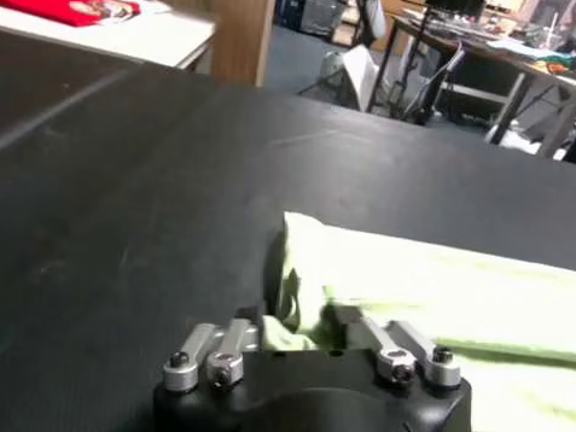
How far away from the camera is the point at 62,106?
0.393m

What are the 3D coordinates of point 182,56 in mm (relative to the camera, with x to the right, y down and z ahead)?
(-187, -283, 703)

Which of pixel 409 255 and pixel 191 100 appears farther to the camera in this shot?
pixel 191 100

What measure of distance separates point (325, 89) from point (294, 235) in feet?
11.935

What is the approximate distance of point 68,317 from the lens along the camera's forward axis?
0.649 ft

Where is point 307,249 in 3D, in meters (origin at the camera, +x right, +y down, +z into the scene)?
(0.013, 0.022, 0.264)

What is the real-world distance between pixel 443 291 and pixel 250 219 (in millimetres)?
147

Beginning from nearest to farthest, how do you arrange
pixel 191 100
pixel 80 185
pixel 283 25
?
pixel 80 185 → pixel 191 100 → pixel 283 25

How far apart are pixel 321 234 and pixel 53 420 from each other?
0.187 metres

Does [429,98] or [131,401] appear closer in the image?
[131,401]

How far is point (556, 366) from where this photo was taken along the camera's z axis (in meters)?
0.228

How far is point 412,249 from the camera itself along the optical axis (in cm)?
29.2

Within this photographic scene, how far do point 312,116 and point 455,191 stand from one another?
0.206 meters

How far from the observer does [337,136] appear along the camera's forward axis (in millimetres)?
487

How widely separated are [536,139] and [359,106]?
1.275 metres

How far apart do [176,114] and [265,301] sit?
0.280 meters

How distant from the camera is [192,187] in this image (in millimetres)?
325

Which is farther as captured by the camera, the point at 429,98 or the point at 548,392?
the point at 429,98

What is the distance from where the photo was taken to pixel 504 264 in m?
0.294

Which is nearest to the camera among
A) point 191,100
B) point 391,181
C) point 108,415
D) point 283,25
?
point 108,415

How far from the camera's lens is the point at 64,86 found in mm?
437

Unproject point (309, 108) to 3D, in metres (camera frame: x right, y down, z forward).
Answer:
(0.030, -0.149, 0.553)

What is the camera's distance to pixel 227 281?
246mm
